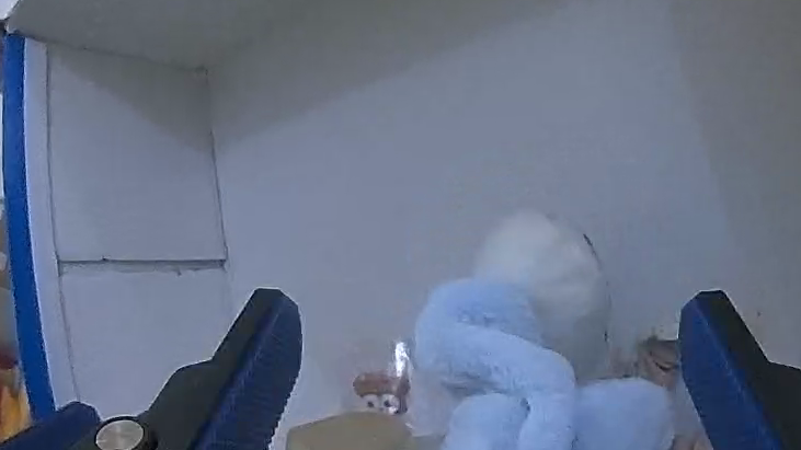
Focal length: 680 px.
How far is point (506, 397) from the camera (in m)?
0.129
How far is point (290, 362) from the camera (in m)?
0.110
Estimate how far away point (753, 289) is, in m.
0.191
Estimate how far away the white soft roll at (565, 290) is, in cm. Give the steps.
True span ≈ 4.3 cm
Opposite edges: (498, 225), (606, 331)
Span in the image = √((606 - 498)² + (331 - 225)²) = 151 px
Distance from the camera = focal length · true span / span in the image = 680 · 4.3 / 151 = 19.4 cm
